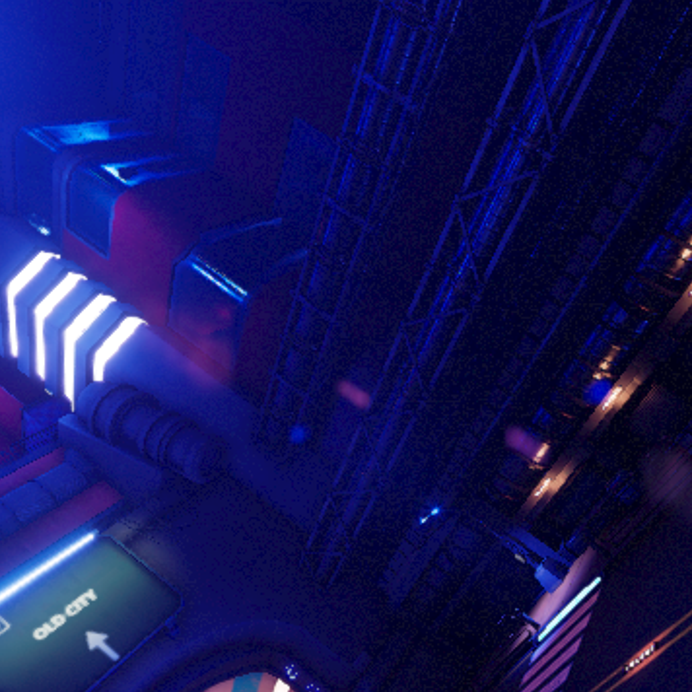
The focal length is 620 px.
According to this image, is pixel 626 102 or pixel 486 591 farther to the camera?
pixel 486 591

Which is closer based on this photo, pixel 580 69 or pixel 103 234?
pixel 580 69

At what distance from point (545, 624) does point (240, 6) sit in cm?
3600

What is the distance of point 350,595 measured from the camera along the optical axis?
32251 millimetres

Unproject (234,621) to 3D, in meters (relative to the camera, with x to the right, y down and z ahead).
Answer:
(-5.26, 13.38, 29.65)

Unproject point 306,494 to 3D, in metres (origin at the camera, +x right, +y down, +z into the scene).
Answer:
(-2.06, 8.50, 34.82)

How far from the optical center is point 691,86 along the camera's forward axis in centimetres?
1658

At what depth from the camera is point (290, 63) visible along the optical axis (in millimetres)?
37616

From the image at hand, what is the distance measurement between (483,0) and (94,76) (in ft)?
119

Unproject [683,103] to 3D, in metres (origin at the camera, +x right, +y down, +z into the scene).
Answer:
(9.31, -6.57, 16.80)

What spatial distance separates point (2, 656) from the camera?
25634 mm

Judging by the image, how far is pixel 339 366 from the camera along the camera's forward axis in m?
33.3

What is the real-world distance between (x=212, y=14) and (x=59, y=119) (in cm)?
1212

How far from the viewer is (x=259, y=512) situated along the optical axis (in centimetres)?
3503

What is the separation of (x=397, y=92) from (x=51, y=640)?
25840 millimetres

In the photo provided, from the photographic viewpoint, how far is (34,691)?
24.8m

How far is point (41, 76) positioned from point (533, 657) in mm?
62976

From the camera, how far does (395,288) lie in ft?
127

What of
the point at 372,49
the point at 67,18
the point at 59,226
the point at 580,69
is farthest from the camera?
the point at 67,18

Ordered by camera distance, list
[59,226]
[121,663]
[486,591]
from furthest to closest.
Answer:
[59,226] > [486,591] > [121,663]

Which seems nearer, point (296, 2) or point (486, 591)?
point (486, 591)

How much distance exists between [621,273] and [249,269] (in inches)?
884

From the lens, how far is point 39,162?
137ft
